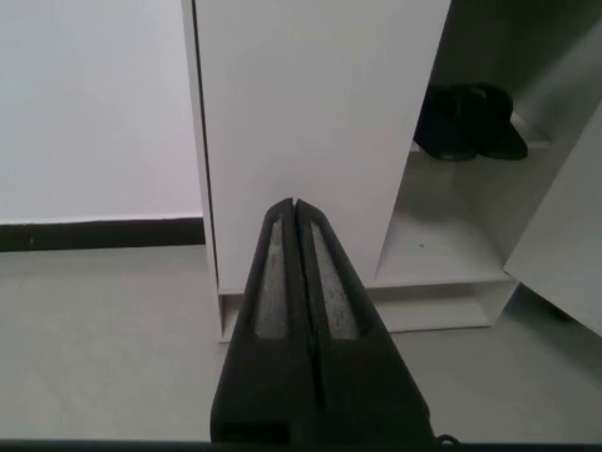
Guess how far the point at (x=324, y=187) is from the lens. Measure in cm.
=> 50.2 centimeters
Estimate, in the real 3D scene, the distance from the point at (x=19, y=273) to the black slippers located at (x=473, y=122). Measure in cm.
=> 85.2 centimeters
Find the depth of the black slippers located at (x=473, y=122). Measure in cm.
=> 59.8 centimeters
